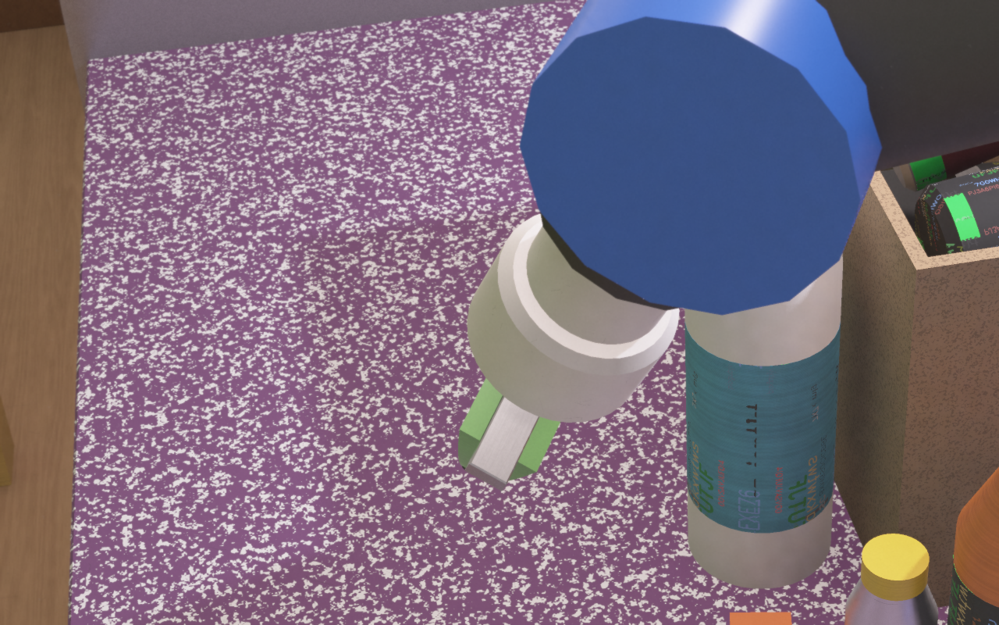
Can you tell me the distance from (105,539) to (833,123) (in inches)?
28.23

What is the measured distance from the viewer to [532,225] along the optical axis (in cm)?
69.0

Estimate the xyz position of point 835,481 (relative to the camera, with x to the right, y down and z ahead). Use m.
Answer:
(0.184, 0.093, 1.155)

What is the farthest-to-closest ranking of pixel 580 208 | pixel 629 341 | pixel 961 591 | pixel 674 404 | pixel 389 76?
pixel 389 76, pixel 674 404, pixel 961 591, pixel 629 341, pixel 580 208

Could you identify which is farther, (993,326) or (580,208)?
(993,326)

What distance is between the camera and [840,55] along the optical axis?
54.3cm

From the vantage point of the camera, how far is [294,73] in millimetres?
1538

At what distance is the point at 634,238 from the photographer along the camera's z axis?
576 millimetres

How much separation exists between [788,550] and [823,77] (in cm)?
58.2

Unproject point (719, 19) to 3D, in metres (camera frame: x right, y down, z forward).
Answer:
(0.055, -0.074, 0.528)

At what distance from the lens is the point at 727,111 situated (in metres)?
0.540

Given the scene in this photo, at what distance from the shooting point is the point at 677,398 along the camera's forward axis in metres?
1.221

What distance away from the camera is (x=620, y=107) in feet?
1.808

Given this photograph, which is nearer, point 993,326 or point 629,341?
point 629,341

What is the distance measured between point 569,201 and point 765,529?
1.726 ft

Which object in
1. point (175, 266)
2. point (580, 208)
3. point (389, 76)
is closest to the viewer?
point (580, 208)

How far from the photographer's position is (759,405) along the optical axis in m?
1.020

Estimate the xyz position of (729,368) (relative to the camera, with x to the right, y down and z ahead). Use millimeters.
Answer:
(111, 27, 1012)

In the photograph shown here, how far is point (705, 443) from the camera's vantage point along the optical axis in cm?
105.3

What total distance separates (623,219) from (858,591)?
440 mm

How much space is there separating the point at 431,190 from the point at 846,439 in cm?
39.9

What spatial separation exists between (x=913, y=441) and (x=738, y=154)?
1.600 ft
